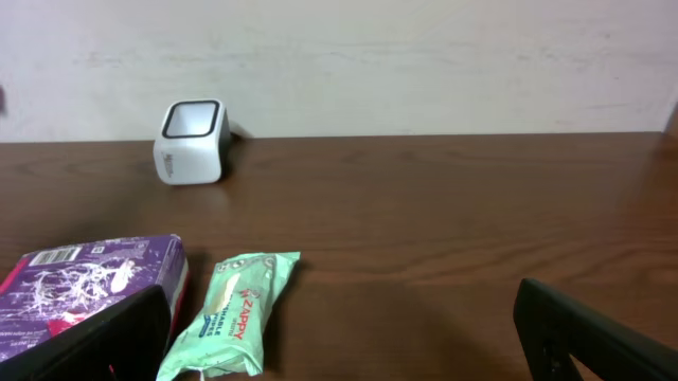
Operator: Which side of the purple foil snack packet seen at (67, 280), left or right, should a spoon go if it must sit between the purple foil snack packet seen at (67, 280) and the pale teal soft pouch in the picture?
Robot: right
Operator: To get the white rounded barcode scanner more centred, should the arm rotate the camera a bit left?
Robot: yes
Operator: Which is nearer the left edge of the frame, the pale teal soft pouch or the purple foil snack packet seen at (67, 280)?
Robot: the purple foil snack packet
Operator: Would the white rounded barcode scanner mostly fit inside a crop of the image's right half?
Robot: no
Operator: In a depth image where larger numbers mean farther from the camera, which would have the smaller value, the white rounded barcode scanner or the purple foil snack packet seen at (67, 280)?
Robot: the purple foil snack packet
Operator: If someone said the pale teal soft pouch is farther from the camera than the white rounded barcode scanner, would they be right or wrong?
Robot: wrong
